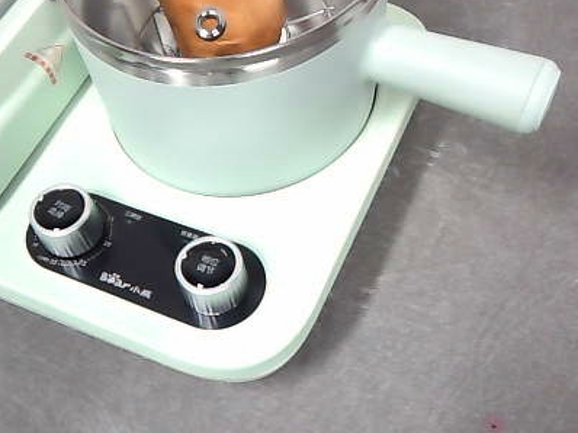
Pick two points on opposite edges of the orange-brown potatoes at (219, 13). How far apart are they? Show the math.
Actual span ≈ 5.9 cm
Opposite edges: (164, 13), (286, 13)
Apparent span = 286 - 164 = 122 px
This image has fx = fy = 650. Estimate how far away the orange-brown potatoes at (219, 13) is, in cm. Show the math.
Distance from the camera = focal length · actual span / apparent span = 650 · 5.9 / 122 = 31.4 cm
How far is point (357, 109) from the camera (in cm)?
33.4
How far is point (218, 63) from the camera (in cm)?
26.9
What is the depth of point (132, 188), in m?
0.360
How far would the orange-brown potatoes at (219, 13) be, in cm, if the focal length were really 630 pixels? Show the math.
Distance from the camera = focal length · actual span / apparent span = 630 · 5.9 / 122 = 30.5 cm
